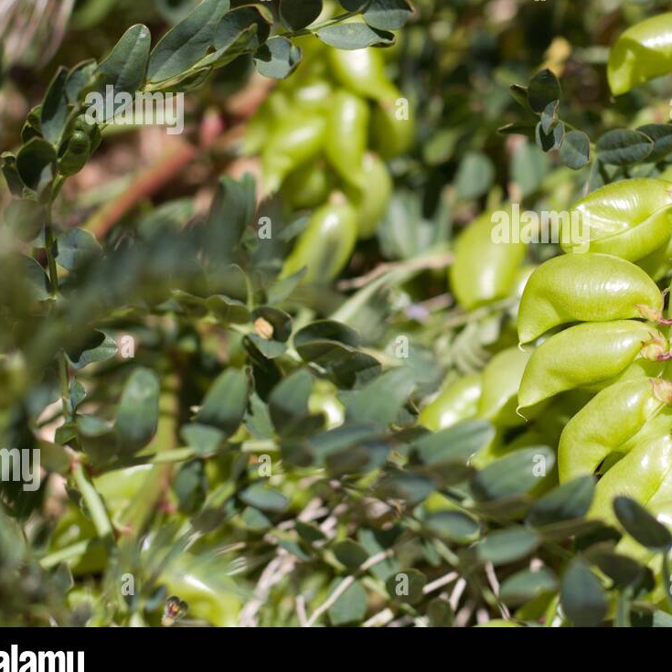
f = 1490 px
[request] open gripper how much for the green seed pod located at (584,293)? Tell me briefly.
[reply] 12 mm, roughly.
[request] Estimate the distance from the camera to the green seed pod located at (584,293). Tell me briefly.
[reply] Roughly 272 mm.
